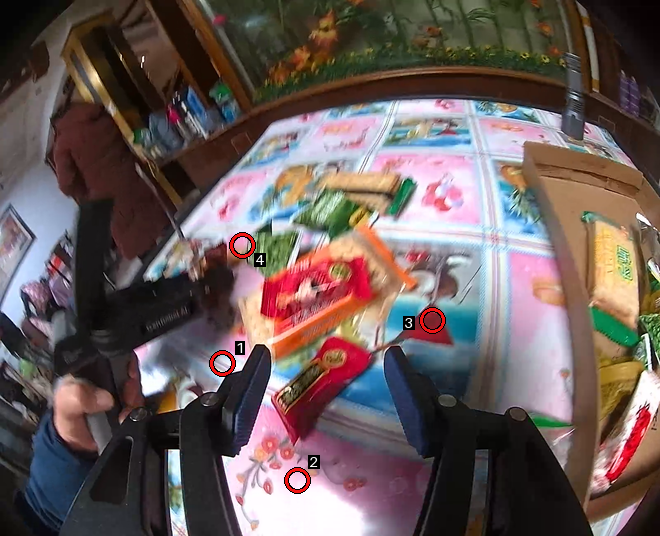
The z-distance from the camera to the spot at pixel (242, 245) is 26.9 centimeters.
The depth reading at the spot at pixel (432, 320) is 14.8 centimeters.
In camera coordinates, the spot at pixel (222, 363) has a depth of 18.4 centimeters.
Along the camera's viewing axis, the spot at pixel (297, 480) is 11.5 centimeters out.
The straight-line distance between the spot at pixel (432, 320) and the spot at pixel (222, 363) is 15.9 centimeters.
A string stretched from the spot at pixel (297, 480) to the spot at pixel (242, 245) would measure 23.4 centimeters.
